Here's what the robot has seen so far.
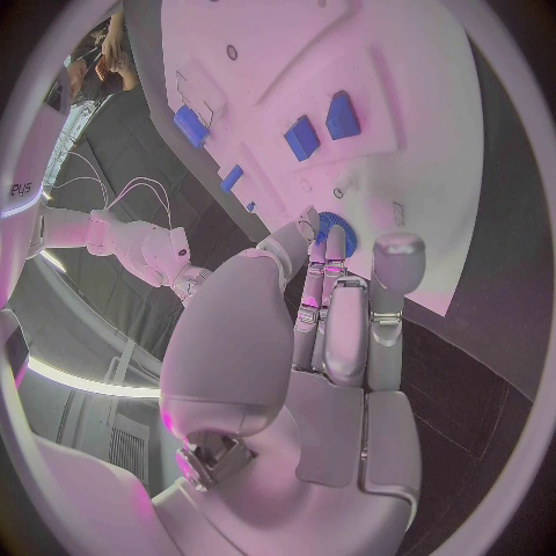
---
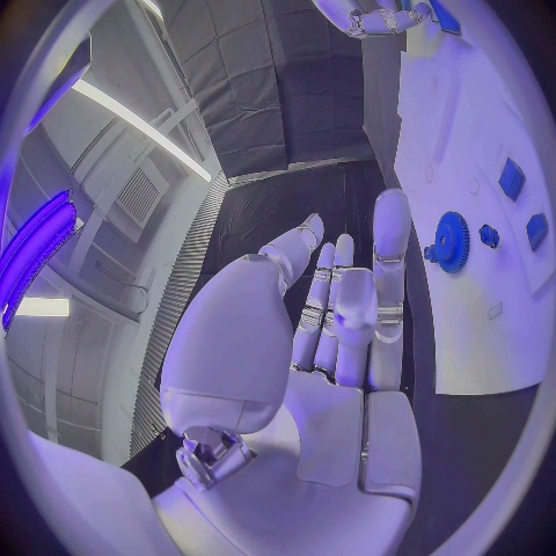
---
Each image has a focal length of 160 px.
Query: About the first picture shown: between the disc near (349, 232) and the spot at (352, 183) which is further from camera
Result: disc near (349, 232)
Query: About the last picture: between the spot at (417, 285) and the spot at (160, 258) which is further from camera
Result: spot at (160, 258)
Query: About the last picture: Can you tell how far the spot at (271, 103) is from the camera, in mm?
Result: 912
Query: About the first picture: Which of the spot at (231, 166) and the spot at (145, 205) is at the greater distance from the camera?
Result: spot at (145, 205)
